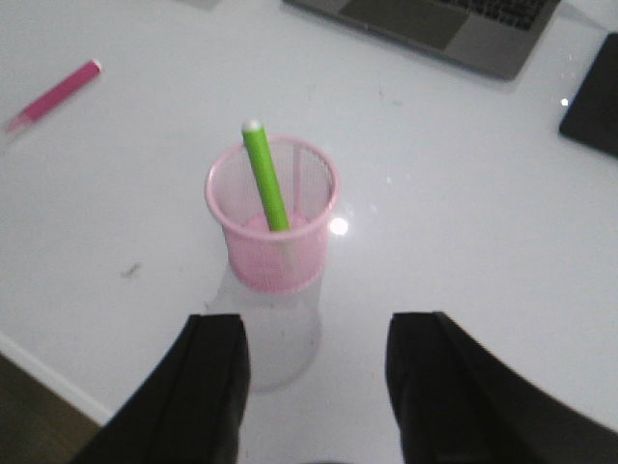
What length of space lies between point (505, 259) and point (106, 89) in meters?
0.43

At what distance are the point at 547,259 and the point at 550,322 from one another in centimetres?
5.7

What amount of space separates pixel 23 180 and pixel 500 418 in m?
0.47

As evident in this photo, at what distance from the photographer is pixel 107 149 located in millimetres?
462

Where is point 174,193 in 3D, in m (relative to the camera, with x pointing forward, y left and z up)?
(0.434, 0.120, 0.025)

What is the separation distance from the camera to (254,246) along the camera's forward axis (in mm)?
312

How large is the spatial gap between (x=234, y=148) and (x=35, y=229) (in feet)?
0.67

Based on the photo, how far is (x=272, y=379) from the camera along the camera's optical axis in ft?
1.13

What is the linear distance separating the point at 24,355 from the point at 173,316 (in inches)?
4.25

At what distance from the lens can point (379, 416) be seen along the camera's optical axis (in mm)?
333

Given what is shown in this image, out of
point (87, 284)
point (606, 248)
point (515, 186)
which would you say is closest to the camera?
point (87, 284)

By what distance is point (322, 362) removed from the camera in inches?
13.85

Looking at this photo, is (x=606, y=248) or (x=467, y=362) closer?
(x=467, y=362)

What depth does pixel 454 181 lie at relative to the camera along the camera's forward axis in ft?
1.47

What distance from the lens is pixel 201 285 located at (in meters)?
0.38

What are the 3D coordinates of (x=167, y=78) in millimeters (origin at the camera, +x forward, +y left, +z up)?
(518, 150, 154)

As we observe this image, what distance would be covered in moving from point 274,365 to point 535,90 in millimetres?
404

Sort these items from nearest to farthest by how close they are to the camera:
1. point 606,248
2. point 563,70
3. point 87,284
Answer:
point 87,284 < point 606,248 < point 563,70

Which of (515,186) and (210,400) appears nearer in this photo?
(210,400)

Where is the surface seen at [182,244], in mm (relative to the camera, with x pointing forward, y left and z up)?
(405, 105, -20)

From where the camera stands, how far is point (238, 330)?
106 millimetres

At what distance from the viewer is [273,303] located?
0.38 meters

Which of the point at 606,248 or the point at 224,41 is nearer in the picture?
the point at 606,248
